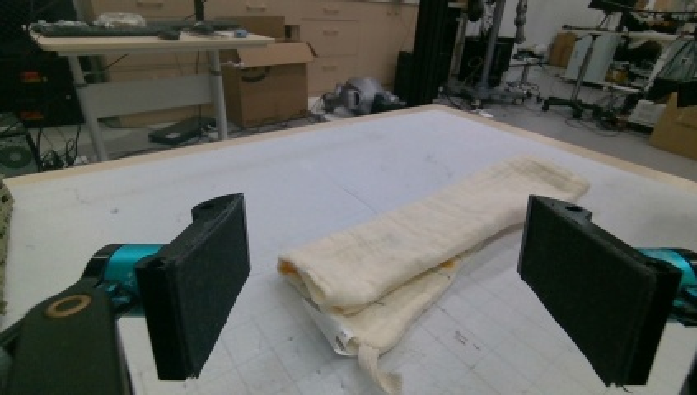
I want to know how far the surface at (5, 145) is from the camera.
~125.6 centimetres
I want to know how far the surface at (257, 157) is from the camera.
~41.3 centimetres
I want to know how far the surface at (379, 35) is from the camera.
~320.2 centimetres
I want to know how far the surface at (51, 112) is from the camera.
~223.7 centimetres
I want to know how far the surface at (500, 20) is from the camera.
~338.7 centimetres
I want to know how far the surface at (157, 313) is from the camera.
~6.4 centimetres
